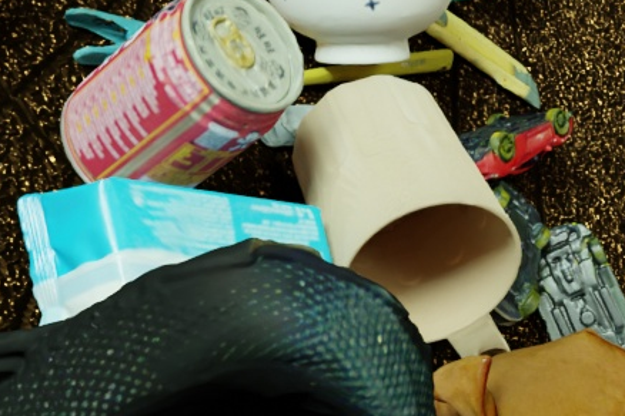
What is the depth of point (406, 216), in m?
0.580
